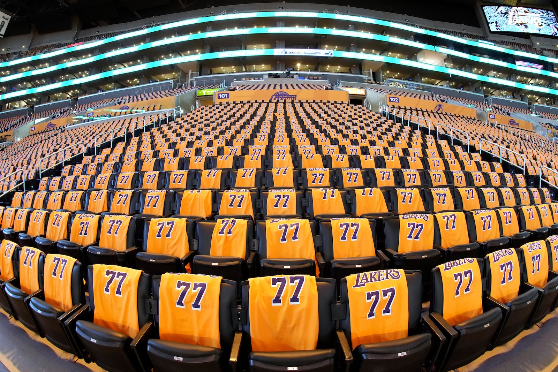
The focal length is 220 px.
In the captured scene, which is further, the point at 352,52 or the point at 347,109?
the point at 352,52

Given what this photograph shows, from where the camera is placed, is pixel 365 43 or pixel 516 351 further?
pixel 365 43

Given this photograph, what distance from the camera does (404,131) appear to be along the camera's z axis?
8.39 m

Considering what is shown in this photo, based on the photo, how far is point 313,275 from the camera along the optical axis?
173 cm

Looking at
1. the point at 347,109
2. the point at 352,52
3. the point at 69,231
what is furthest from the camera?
the point at 352,52

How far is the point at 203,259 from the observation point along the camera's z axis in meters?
1.87

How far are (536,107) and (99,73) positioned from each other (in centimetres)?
4658

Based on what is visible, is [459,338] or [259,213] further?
[259,213]

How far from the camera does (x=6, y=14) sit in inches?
908

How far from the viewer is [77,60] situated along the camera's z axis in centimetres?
2481

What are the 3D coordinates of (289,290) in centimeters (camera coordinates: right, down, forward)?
(6, 63, 135)

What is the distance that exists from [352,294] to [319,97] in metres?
14.8

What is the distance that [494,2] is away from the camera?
93.8 ft

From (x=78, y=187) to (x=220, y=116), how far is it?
302 inches

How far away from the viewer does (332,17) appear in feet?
75.2

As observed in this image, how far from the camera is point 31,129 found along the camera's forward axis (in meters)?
18.4

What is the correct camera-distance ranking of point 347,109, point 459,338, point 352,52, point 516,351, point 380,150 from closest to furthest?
point 459,338
point 516,351
point 380,150
point 347,109
point 352,52

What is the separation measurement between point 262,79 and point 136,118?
11.1 metres

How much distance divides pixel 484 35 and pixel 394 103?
82.2 feet

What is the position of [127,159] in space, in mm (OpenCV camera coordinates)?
(-3897, -692, 5793)

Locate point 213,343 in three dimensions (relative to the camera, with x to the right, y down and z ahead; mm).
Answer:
(-392, 946, 1349)

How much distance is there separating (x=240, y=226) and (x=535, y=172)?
7.18m

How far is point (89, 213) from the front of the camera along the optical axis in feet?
9.25
